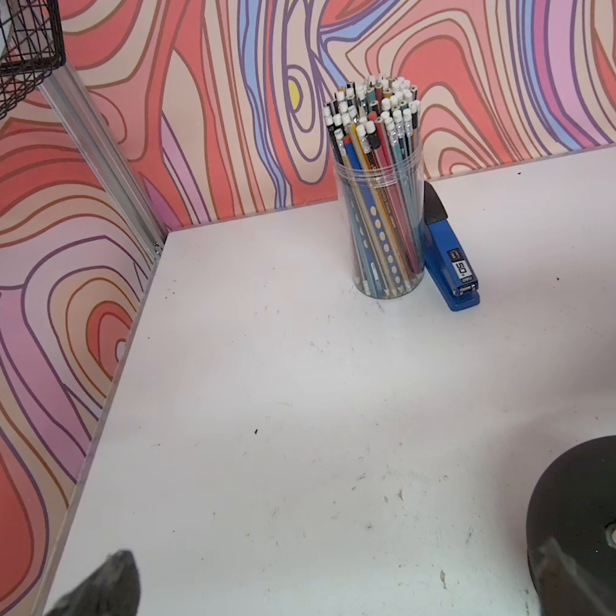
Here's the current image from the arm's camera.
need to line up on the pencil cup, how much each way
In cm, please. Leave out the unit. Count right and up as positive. 4.4, 3.6
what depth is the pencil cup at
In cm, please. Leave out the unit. 36.7
